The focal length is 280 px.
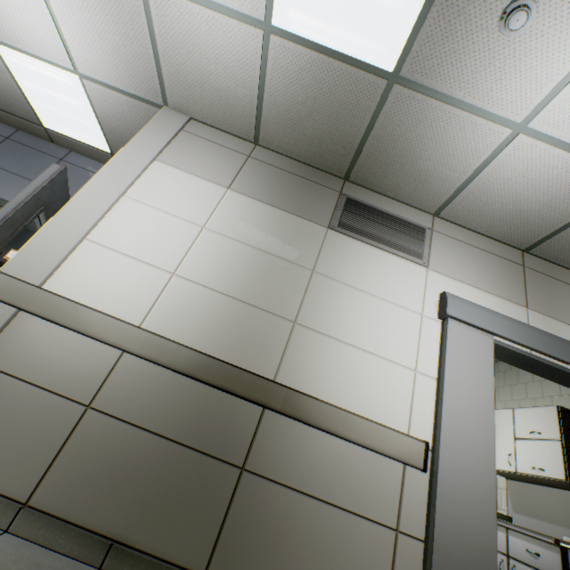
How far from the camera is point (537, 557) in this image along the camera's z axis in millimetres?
2883

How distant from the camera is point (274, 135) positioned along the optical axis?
2816 mm

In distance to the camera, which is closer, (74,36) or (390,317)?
(390,317)

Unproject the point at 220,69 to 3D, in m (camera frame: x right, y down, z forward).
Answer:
(-0.56, -1.86, 2.46)

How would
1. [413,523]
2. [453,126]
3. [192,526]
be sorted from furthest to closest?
[453,126], [413,523], [192,526]

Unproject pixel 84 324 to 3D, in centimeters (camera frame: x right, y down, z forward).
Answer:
(-132, 26, 187)

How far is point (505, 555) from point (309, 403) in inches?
136

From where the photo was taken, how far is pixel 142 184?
2514mm

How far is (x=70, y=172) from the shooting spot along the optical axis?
3.93 meters

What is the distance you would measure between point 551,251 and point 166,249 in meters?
3.66

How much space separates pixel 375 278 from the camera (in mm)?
2508

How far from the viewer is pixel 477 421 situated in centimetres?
201

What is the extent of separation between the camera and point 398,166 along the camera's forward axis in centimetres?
266

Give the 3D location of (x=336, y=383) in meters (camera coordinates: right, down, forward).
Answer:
(0.37, 0.71, 2.04)

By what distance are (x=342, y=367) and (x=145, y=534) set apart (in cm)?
149

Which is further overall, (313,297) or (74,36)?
(74,36)

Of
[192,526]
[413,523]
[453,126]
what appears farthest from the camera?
[453,126]

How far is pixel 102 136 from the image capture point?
11.9ft

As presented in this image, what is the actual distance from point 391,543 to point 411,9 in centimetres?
325

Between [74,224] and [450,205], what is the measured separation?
3321mm

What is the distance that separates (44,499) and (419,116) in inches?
137

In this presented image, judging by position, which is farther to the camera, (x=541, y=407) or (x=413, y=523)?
(x=541, y=407)

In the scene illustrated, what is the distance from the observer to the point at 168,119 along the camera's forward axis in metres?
2.88
